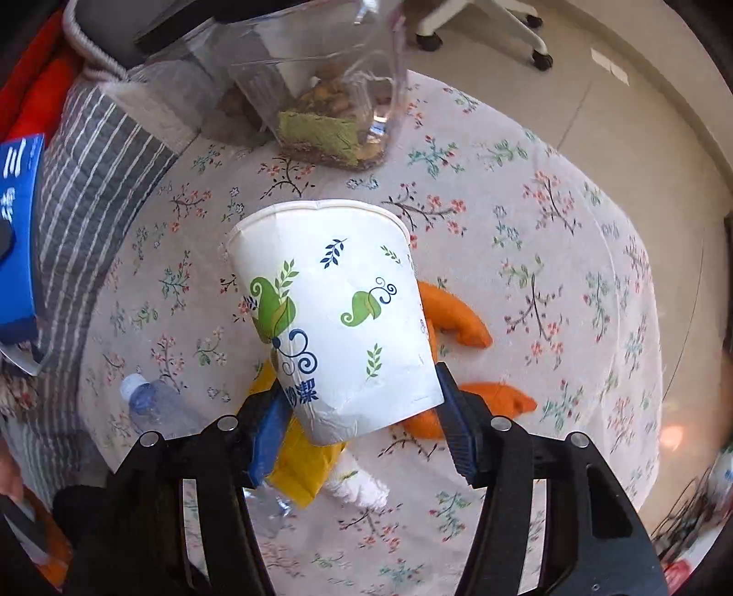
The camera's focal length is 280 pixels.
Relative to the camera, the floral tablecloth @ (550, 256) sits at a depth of 6.9 inches.
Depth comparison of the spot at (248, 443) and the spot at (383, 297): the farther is the spot at (383, 297).
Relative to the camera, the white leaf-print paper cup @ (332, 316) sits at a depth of 3.3 inches.
